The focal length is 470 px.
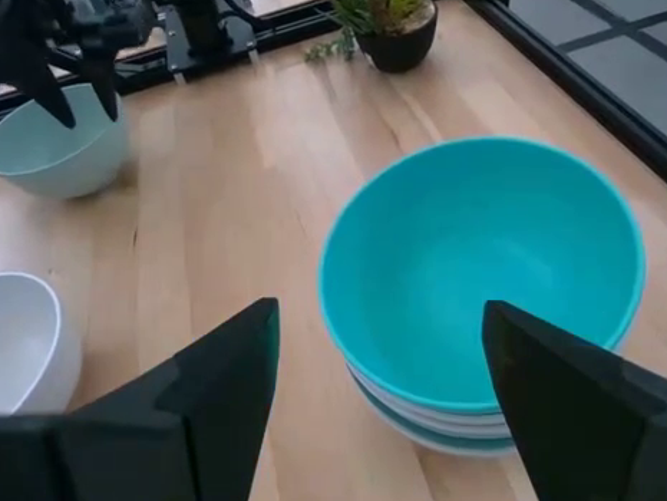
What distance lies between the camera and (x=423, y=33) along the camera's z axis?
1.751ft

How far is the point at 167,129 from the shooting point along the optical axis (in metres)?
0.589

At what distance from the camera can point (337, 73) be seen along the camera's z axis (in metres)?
0.597

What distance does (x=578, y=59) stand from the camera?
1987mm

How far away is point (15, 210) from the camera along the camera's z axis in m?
0.545

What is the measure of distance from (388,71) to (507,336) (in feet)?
1.762

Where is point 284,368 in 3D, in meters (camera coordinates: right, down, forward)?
(-0.037, 0.090, 0.357)

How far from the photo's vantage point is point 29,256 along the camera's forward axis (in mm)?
491

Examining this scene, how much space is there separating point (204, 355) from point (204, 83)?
25.24 inches

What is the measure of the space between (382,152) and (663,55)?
6.871ft

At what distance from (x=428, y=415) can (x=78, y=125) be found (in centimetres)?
53.6

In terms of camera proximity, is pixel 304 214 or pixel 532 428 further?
pixel 304 214

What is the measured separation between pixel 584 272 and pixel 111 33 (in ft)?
1.324

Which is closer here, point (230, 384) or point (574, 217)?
point (230, 384)

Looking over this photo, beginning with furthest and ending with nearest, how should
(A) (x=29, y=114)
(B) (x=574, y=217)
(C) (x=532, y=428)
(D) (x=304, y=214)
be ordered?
(A) (x=29, y=114) → (D) (x=304, y=214) → (B) (x=574, y=217) → (C) (x=532, y=428)

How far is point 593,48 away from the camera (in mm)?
2021

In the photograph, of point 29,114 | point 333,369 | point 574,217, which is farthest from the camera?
point 29,114

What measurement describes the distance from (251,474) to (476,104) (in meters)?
0.501

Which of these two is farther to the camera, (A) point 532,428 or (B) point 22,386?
(B) point 22,386

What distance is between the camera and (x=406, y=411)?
20.3cm

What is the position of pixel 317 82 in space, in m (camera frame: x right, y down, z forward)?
(-0.020, -0.215, 0.591)

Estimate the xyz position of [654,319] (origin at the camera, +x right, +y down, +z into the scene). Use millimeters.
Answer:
(231, 50, 326)

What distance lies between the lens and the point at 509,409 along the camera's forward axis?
9.4 centimetres
